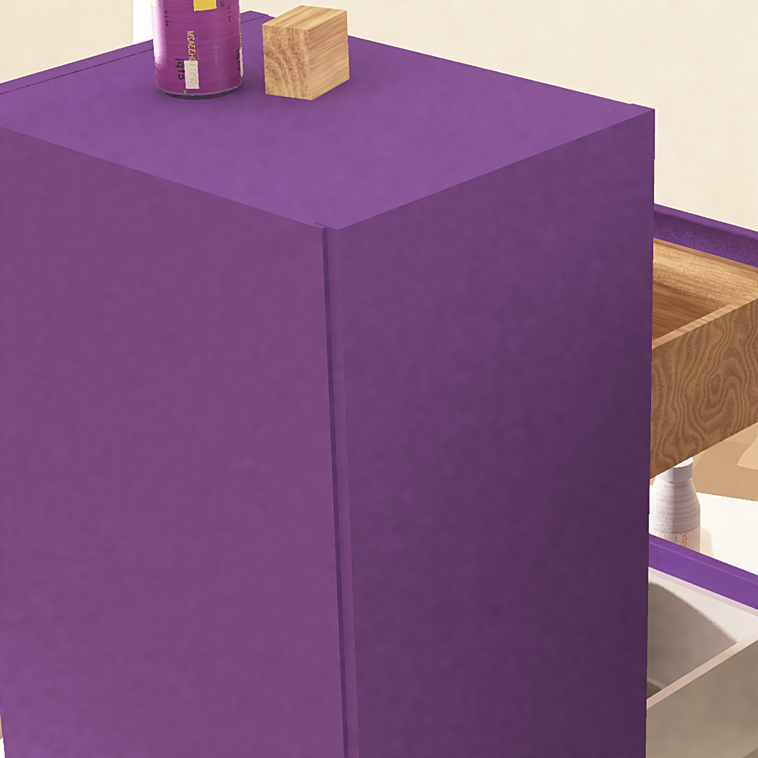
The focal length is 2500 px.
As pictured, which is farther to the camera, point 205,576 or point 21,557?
point 21,557

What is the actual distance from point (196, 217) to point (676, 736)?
57.1cm

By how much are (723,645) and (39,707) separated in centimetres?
50.8

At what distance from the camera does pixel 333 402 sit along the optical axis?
1.344 metres

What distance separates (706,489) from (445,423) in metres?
2.260

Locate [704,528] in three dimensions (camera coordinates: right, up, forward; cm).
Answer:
(28.1, -12.9, 215.9)

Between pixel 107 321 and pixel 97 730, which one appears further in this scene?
pixel 97 730

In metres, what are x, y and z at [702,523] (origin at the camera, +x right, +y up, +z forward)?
(0.280, -0.125, 2.168)

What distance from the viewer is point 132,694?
156.7 cm

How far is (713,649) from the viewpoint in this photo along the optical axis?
1.837 meters

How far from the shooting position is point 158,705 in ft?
5.083

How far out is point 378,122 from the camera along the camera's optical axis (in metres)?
1.461

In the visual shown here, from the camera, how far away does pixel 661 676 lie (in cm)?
188.5

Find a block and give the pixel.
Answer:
(305, 51)

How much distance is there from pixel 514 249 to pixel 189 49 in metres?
0.243

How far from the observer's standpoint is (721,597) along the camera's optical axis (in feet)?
5.979

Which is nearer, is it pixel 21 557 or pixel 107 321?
pixel 107 321

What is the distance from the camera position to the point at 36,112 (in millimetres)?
1499
